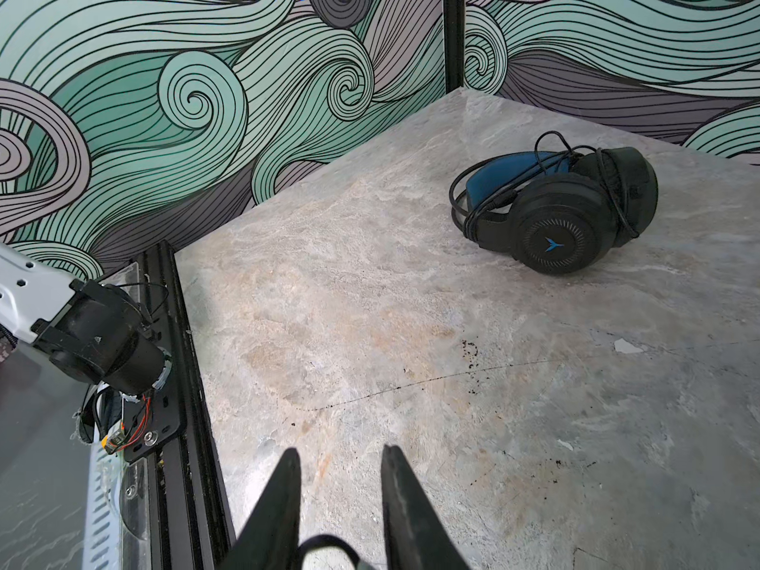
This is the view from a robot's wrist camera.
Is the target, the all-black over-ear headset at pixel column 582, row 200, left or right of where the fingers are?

right

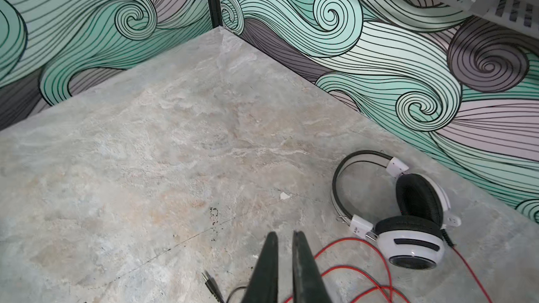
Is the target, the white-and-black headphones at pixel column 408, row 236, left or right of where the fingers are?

right

